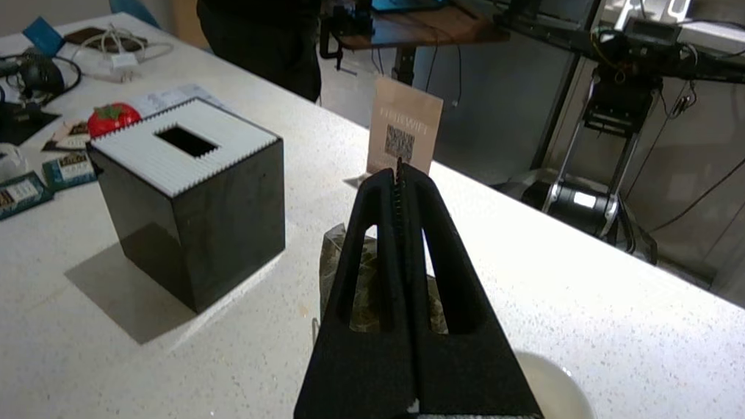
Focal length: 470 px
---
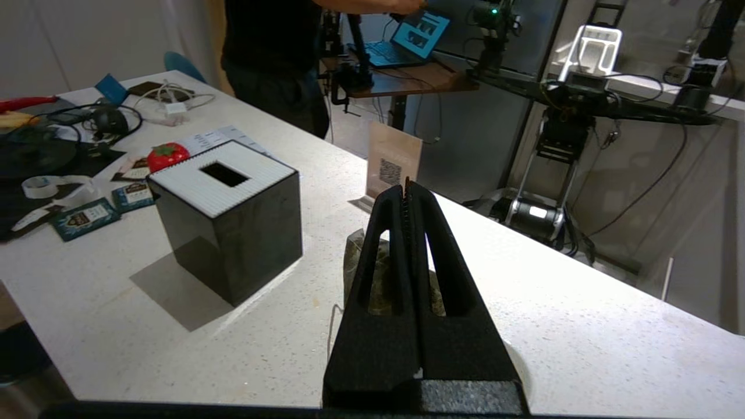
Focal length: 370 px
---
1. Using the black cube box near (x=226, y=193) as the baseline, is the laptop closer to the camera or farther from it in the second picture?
farther
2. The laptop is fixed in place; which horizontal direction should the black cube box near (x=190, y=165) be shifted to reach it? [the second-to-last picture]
right
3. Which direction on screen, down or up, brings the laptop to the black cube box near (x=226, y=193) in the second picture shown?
down
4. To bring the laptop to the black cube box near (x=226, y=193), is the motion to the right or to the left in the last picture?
left
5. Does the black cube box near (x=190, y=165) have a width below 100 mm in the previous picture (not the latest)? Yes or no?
no
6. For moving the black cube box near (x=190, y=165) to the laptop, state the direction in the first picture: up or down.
up
